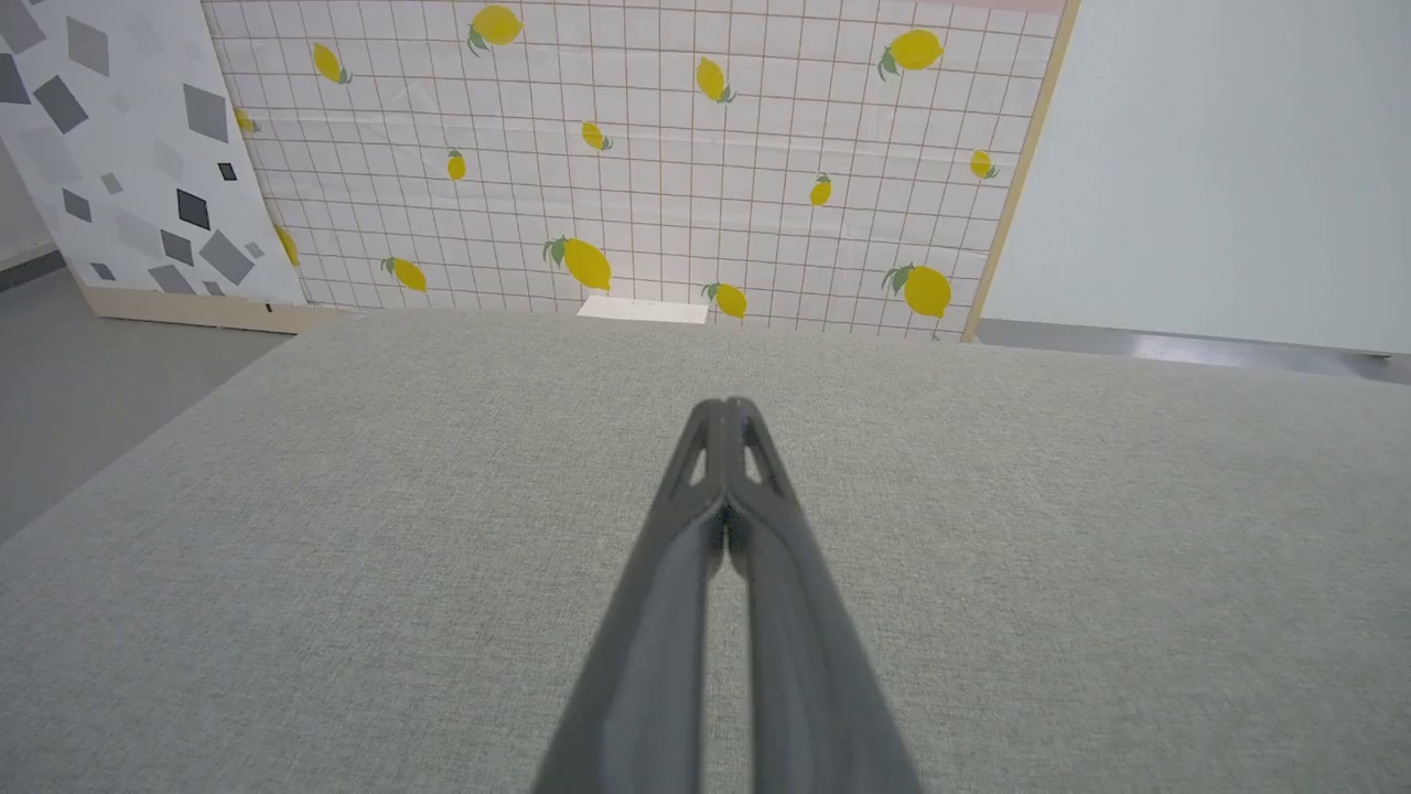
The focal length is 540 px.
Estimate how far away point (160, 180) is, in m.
0.926
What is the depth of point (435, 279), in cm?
99.3
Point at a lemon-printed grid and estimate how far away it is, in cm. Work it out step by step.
Pixel: (688, 200)
Edge pixels: (245, 132), (1011, 175)
Size in the image = sqrt((1011 - 245)^2 + (175 - 132)^2) = 767 px
Actual size: about 123.8 cm
Depth = focal length * actual size / size in the image = 540 * 123.8 / 767 = 87.2 cm
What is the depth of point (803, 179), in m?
0.836
